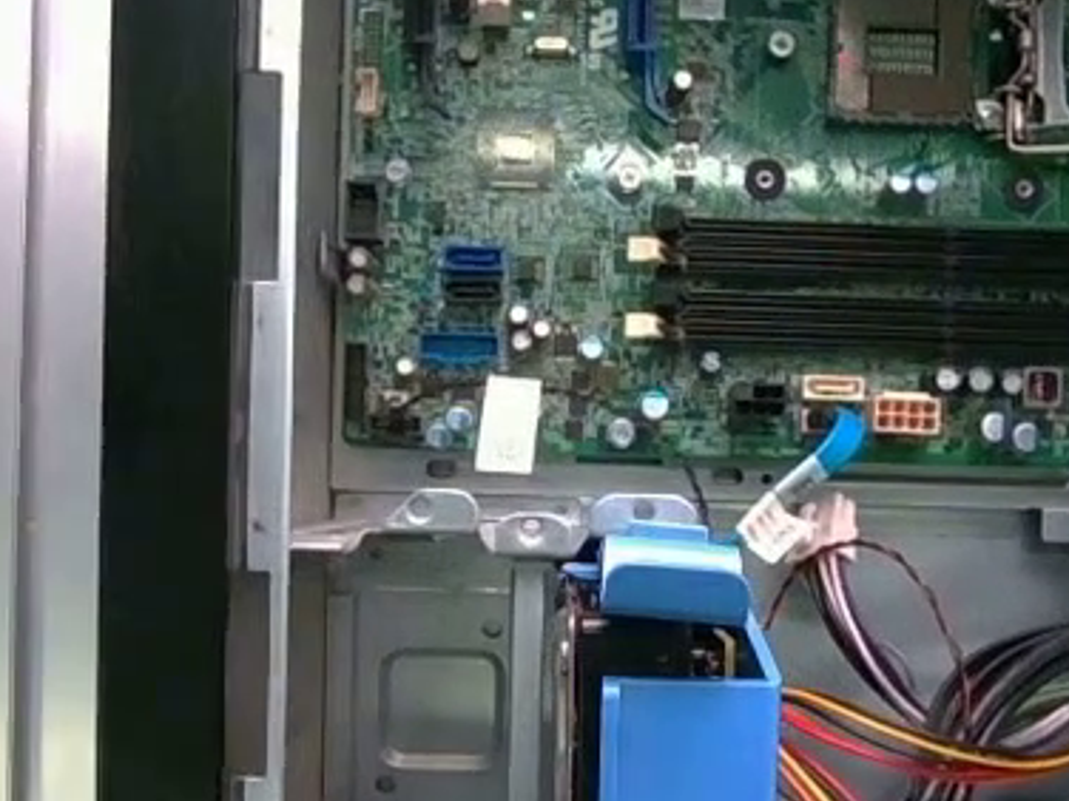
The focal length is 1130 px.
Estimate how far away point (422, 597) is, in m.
0.34
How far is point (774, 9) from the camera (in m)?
0.32
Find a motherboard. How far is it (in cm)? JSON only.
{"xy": [700, 160], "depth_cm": 32.0}
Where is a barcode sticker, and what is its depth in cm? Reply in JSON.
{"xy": [513, 396], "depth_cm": 26.5}
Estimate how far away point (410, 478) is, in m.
0.33
